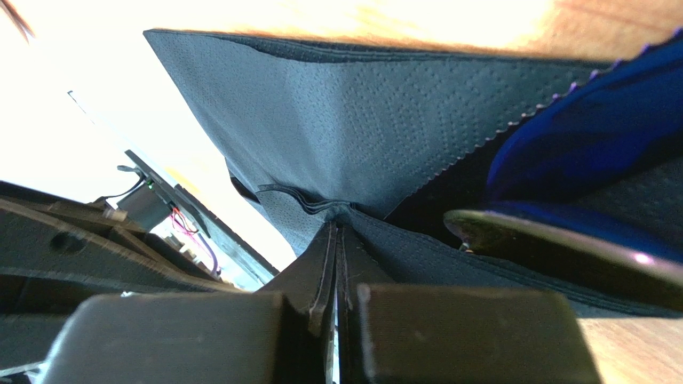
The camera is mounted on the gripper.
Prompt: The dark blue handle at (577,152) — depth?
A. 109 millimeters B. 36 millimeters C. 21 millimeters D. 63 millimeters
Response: D

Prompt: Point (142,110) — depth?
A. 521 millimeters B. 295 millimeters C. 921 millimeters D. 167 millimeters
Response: B

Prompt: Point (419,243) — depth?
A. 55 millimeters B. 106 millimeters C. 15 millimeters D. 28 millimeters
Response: B

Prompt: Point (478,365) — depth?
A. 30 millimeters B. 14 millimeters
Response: A

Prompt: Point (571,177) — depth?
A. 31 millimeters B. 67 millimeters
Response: B

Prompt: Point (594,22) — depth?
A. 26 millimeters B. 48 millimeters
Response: B

